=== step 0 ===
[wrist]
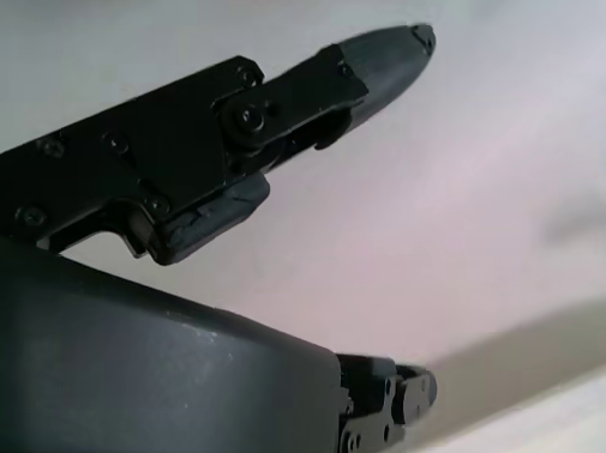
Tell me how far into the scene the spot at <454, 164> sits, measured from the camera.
483 millimeters
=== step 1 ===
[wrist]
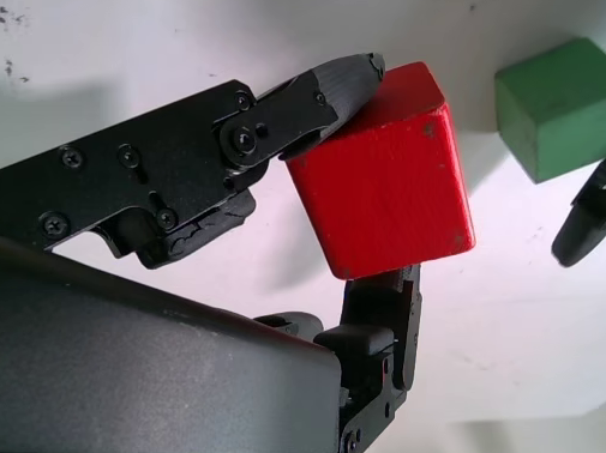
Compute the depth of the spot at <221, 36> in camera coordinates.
212 millimeters
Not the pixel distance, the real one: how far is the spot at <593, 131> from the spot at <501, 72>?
54 millimeters
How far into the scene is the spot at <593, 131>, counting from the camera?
225 millimeters
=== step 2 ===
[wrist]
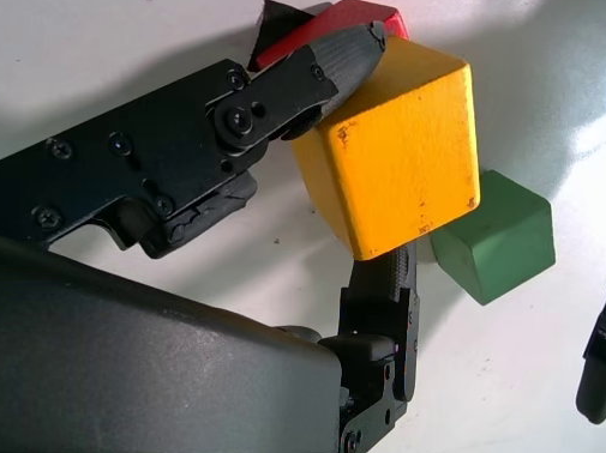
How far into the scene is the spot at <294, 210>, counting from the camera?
241 millimeters
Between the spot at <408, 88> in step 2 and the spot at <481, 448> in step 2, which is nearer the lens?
the spot at <408, 88> in step 2
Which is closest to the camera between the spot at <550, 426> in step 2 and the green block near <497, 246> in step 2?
the green block near <497, 246> in step 2
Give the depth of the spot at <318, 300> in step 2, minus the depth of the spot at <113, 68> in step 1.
57 millimeters
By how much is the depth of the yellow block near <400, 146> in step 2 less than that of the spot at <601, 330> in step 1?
362 millimeters
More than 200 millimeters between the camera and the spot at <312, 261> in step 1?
yes
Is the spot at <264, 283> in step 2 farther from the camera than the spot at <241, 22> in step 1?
yes
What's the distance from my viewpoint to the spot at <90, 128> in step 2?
78 millimeters
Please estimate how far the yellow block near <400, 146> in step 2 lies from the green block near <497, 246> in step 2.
133 millimeters
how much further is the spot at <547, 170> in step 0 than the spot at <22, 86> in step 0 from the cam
307 millimeters
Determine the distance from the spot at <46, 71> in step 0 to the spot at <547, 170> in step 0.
536 millimeters
